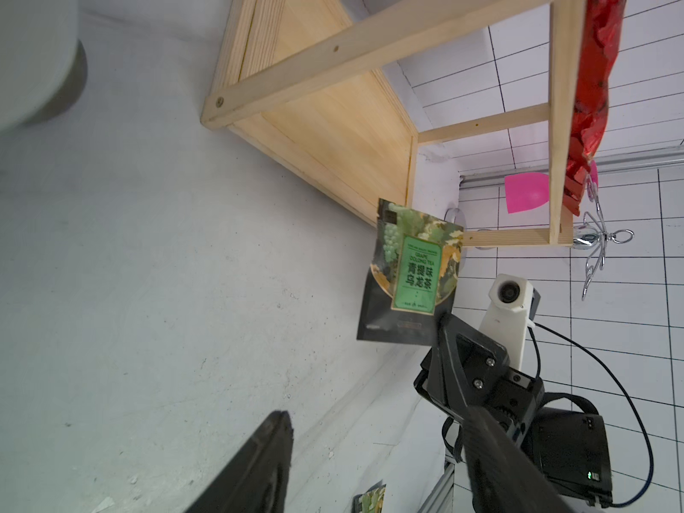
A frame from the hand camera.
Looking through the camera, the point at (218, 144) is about 215 mm away.
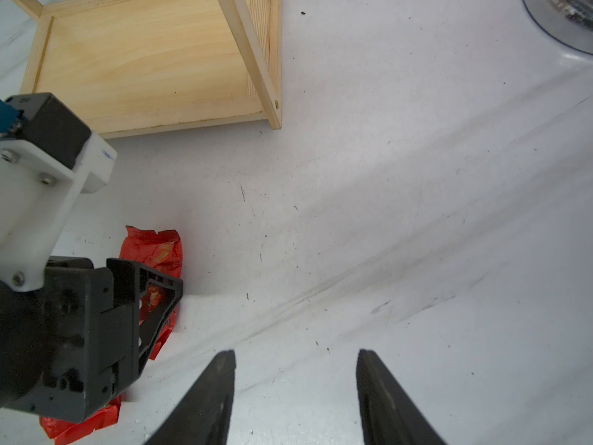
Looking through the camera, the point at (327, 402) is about 181 mm away.
